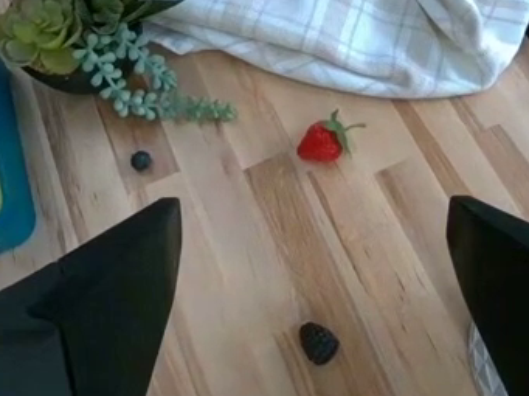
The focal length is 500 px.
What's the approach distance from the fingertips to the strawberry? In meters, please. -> 0.253
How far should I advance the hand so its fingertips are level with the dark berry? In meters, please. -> 0.163
